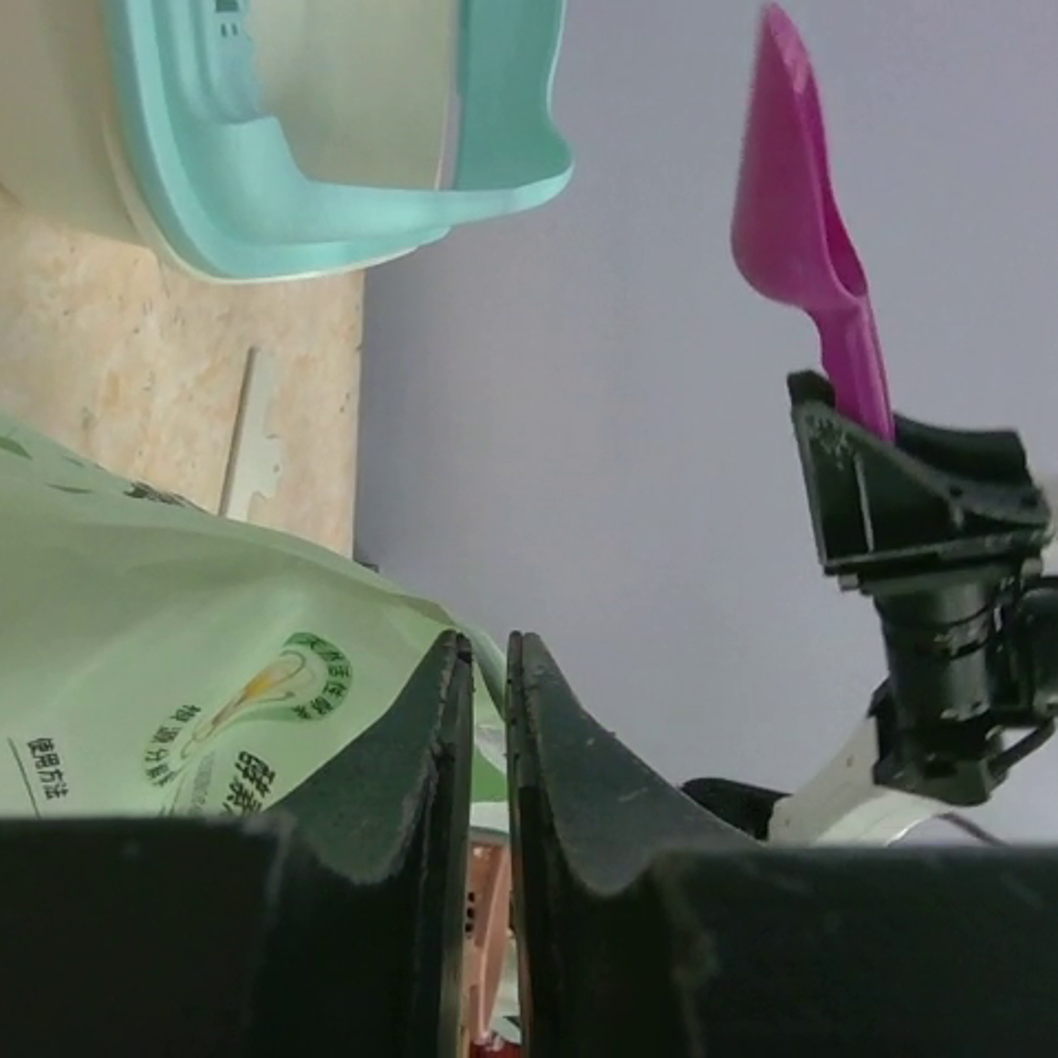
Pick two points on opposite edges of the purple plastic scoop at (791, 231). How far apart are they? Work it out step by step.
Physical size ≈ 4.2 cm
Endpoints: (732, 247), (841, 219)
Apparent size = √((841 − 732)² + (247 − 219)²) = 113 px
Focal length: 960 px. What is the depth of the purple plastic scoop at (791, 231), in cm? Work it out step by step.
Distance from the camera = focal length × physical size ÷ apparent size = 960 × 4.2 ÷ 113 = 35.7 cm
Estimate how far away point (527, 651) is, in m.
0.133
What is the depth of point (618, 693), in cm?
103.2
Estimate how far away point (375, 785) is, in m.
0.085
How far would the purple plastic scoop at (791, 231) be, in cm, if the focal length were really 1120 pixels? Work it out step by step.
Distance from the camera = focal length × physical size ÷ apparent size = 1120 × 4.2 ÷ 113 = 41.6 cm
